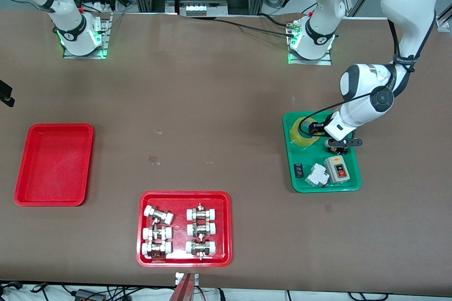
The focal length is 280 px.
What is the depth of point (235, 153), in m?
1.121
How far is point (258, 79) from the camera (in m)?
1.232
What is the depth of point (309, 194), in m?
1.053
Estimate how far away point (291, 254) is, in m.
0.996
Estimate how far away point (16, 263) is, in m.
0.983
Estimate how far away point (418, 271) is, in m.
0.978
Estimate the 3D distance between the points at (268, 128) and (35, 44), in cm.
113.6
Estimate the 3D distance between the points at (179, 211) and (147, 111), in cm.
44.3
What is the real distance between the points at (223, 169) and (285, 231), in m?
0.322
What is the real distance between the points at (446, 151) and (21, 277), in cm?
169.0
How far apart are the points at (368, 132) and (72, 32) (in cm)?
129.5
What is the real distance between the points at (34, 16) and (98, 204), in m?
0.990
